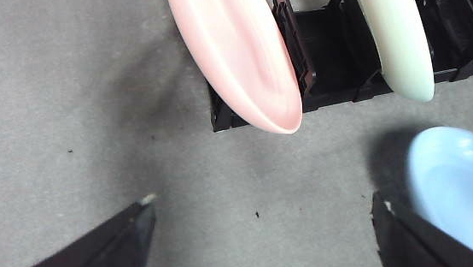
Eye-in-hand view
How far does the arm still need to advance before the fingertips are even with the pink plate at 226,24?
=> 0.225 metres
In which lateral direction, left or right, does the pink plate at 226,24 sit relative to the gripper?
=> left
